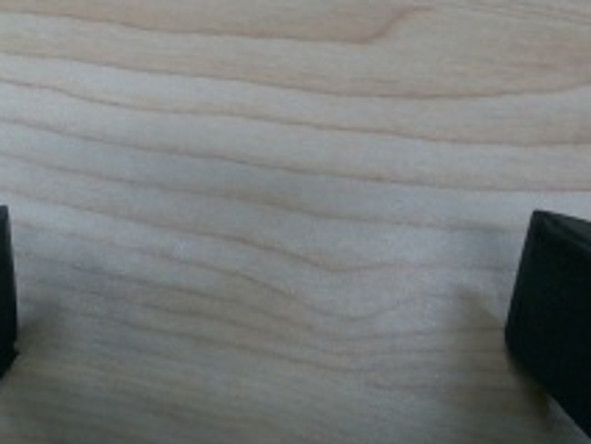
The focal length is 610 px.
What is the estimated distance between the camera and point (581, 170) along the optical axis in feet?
0.414

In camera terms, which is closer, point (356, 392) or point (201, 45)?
point (356, 392)

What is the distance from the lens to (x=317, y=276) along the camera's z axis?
0.109 meters

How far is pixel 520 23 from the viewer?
142 millimetres

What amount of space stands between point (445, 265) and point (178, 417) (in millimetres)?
54

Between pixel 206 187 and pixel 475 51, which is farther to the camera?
pixel 475 51

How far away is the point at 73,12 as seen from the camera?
129 millimetres

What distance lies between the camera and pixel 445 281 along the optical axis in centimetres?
11.2

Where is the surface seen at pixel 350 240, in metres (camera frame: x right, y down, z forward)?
(0.010, 0.003, 0.113)

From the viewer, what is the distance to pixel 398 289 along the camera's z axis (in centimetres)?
11.0

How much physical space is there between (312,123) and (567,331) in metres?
0.060

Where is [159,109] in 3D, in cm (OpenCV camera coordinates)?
(-2.8, -2.3, 12.0)

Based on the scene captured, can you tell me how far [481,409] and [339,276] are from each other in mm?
31

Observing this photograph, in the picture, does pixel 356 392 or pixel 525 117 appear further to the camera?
pixel 525 117

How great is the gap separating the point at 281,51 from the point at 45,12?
0.054m

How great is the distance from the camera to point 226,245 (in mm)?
109

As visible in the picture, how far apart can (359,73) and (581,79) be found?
0.047 metres

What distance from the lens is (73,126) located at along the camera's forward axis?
0.380ft

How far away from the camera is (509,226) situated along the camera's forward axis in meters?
0.118

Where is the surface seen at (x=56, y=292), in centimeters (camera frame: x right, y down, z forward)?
(-4.2, 1.2, 10.0)

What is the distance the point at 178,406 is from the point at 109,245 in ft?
0.102
